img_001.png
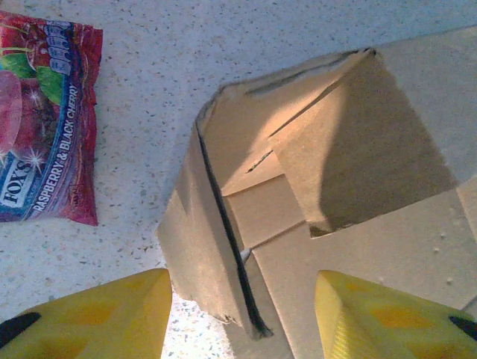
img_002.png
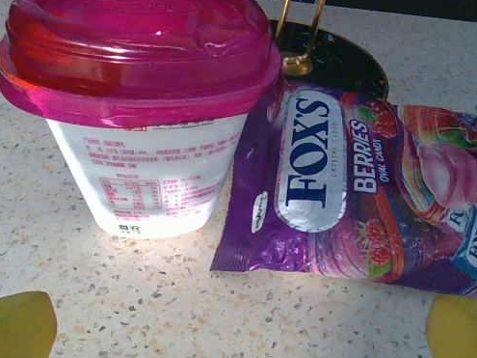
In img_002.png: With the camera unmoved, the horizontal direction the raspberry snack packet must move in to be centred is left.
